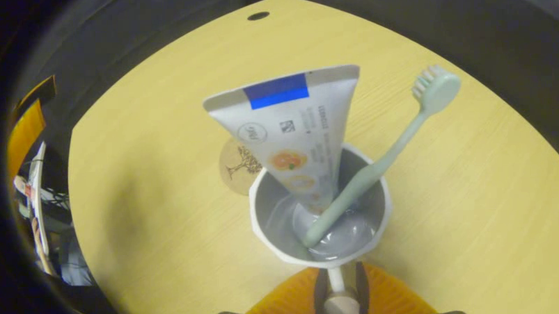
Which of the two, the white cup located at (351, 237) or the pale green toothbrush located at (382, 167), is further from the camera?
the white cup

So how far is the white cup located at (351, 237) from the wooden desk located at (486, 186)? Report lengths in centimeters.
17.7cm

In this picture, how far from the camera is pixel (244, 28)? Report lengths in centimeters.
44.5cm

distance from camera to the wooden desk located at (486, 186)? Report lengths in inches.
6.5in

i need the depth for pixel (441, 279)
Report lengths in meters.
0.136m

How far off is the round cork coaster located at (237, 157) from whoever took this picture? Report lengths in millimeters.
259mm

